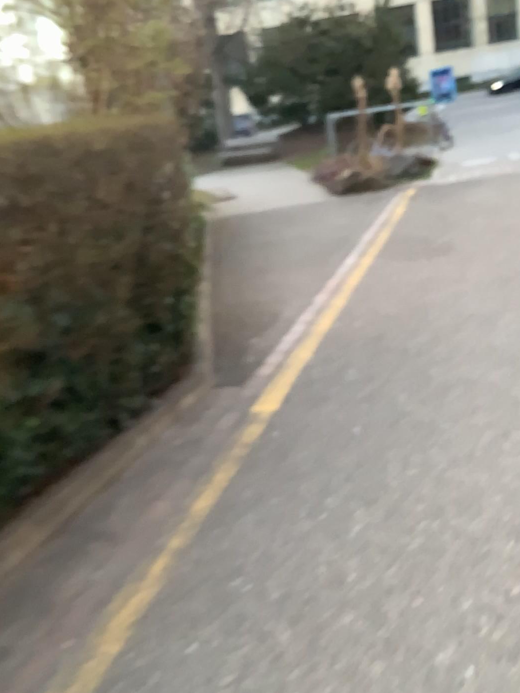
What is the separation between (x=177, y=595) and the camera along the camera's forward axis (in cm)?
257

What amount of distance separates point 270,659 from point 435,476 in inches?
46.0

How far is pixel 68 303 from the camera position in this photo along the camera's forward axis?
337cm

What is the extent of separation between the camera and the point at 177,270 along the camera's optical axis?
4441 millimetres

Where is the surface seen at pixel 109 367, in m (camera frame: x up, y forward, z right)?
(-0.10, 3.74, -0.70)

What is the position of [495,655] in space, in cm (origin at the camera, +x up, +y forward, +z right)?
(-78, 205, 60)

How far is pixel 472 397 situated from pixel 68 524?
192 centimetres

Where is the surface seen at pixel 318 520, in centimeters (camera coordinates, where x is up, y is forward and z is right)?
(-63, 290, 21)

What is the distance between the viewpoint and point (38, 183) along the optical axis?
304 cm

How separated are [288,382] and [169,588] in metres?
1.97

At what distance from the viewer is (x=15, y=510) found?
3137 mm

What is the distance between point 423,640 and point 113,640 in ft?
2.98

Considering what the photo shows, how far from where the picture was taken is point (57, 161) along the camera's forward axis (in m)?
3.15

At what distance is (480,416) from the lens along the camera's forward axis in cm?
358

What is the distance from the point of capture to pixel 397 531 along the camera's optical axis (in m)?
2.73

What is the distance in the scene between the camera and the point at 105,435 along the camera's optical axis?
3769 millimetres

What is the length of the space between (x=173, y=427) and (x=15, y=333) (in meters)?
1.19

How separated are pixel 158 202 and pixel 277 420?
4.15ft
